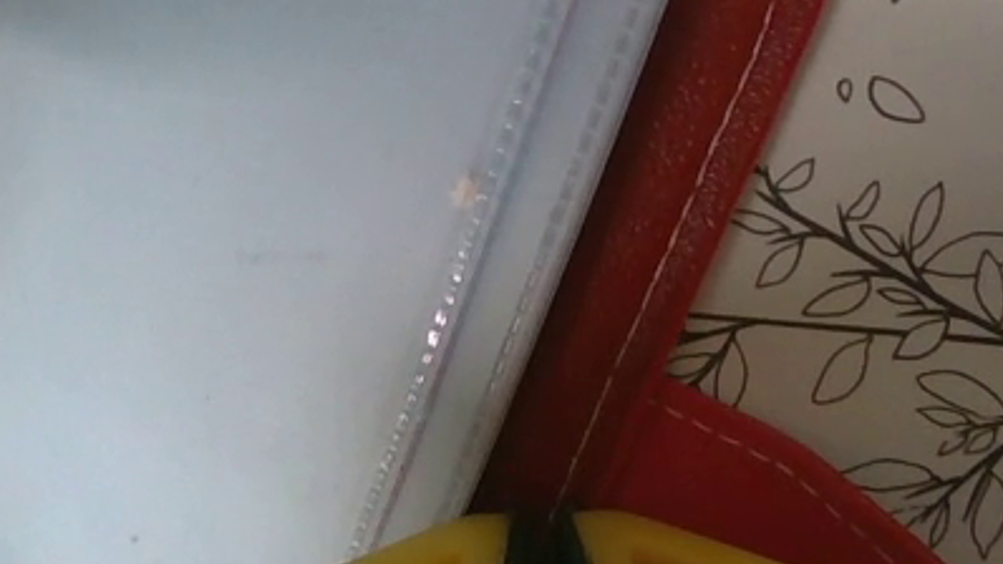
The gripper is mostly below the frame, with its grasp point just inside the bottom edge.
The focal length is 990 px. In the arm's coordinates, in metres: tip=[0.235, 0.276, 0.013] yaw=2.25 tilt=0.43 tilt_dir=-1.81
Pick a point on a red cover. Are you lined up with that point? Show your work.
Red cover: at (603, 431)
Spot straight below the gripper: (546, 555)
Gap right in the picture ≈ 0.006 m
Gap up in the picture ≈ 0.012 m
Picture right, in the arm's axes = (cos(yaw), sin(yaw)) = (cos(2.25), sin(2.25)) = (-0.628, 0.778)
Picture up, in the arm's axes = (-sin(yaw), cos(yaw)) = (-0.778, -0.628)
Move = gap right * picture right + gap up * picture up = 0.006 * (-0.628, 0.778) + 0.012 * (-0.778, -0.628) = (-0.013, -0.003) m
Target = tip + move = (0.235, 0.276) + (-0.013, -0.003) = (0.222, 0.273) m
Distance to move = sqrt((-0.013)^2 + (-0.003)^2) = 0.013 m
Lined up (within 0.02 m)? 0.013 < 0.02, so yes
